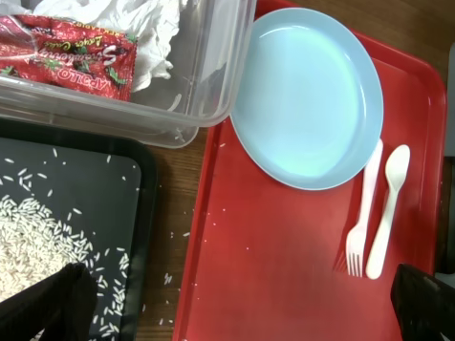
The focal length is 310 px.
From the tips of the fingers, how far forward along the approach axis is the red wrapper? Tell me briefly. 0.163 metres forward.
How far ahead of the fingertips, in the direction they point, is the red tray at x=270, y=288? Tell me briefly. About 0.152 metres, forward only.
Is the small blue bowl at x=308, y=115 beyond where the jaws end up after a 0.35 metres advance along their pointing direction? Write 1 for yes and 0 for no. 0
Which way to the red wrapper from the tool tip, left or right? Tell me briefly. The answer is left.
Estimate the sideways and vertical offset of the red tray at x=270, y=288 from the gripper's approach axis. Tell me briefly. Move the gripper 0.026 metres right and 0.168 metres down.
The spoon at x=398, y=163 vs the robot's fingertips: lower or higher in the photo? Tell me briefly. In the photo, the spoon at x=398, y=163 appears higher than the robot's fingertips.
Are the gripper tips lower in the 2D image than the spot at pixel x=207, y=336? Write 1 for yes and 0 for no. 0.
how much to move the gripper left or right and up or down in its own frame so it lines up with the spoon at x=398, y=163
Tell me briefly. The gripper should go 0.180 metres right and 0.080 metres down.
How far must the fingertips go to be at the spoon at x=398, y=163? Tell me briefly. Looks like 0.325 metres.
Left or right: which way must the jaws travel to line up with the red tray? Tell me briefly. Right, judging by the image.
